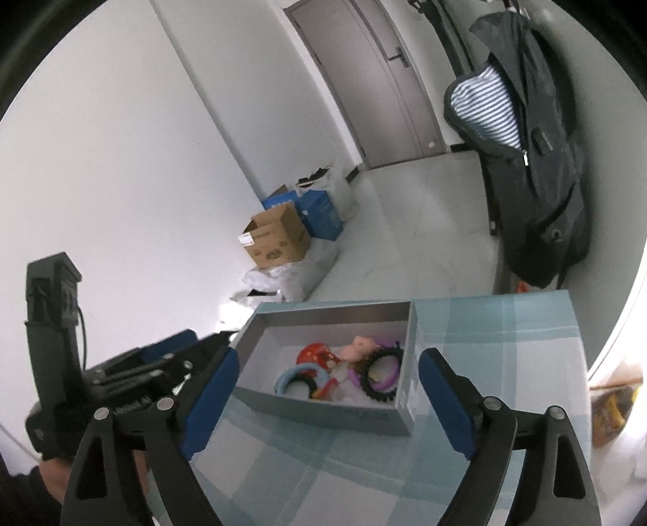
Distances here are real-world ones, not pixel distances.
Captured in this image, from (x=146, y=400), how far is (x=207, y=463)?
0.18m

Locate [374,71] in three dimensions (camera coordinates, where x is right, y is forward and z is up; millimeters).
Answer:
(440, 1784, 1736)

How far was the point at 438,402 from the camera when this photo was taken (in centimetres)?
7.7

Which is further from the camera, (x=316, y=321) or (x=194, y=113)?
(x=194, y=113)

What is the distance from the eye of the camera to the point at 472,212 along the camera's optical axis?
1102mm

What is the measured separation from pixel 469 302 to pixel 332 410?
18.3 centimetres

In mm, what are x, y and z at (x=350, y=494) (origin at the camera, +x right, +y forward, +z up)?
(20, 133, -177)

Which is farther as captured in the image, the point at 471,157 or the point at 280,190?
the point at 471,157

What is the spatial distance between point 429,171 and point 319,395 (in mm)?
1972

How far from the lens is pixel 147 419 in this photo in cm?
5.3

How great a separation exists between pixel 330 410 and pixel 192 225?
3.607 feet

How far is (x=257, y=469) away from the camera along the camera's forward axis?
17.8 centimetres

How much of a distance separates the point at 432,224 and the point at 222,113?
4.247 ft

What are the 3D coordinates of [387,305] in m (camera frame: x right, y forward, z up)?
(0.055, 0.213, -0.037)

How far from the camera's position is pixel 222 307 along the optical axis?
112.0 centimetres

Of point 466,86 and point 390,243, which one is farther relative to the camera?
point 390,243

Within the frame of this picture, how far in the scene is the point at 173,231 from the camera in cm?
96.3

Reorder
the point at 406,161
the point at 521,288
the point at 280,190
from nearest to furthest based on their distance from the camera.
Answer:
the point at 521,288 < the point at 280,190 < the point at 406,161

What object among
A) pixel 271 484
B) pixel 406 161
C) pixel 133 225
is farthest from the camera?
pixel 406 161

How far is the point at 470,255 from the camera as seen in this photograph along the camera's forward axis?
88.1 centimetres

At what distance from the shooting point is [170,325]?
0.91m

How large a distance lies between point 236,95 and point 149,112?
606 mm

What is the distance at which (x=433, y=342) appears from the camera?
0.22 m
